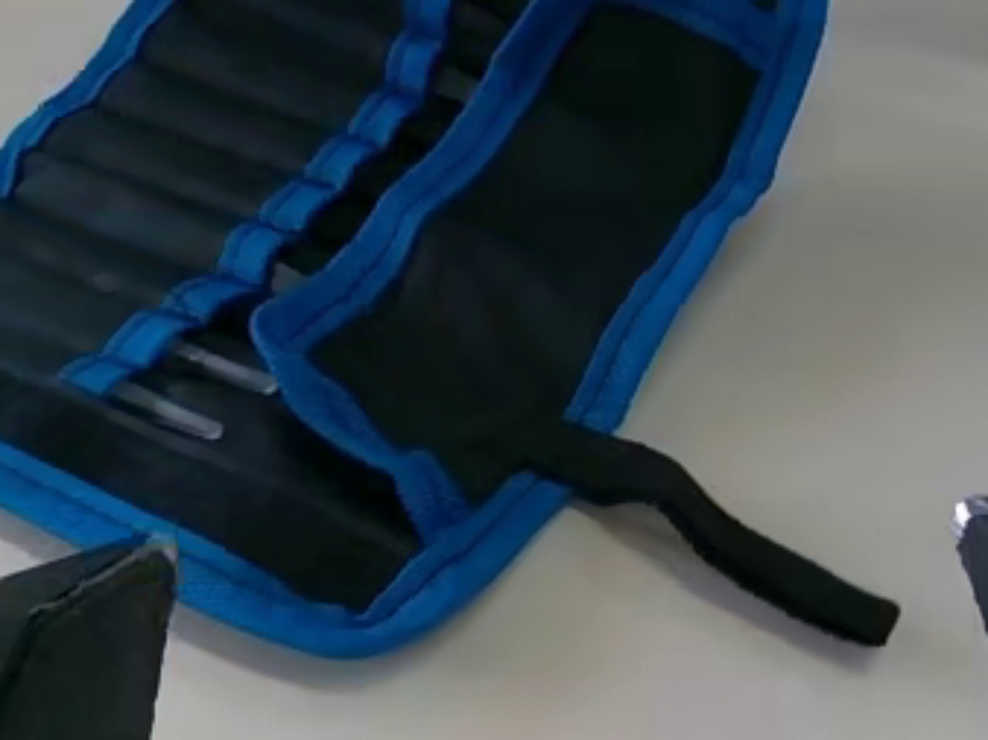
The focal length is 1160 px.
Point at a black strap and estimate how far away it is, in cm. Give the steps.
Pixel: (606, 466)
Edges: (535, 427), (892, 627)
Size in the image = √((892 − 535)² + (627 − 427)²) = 409 px
Actual size ≈ 7.0 cm
Distance from the camera = focal length × actual size / size in the image = 1160 × 7.0 / 409 = 19.9 cm
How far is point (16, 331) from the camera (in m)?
0.223
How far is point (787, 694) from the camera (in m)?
0.173
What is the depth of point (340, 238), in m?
0.244
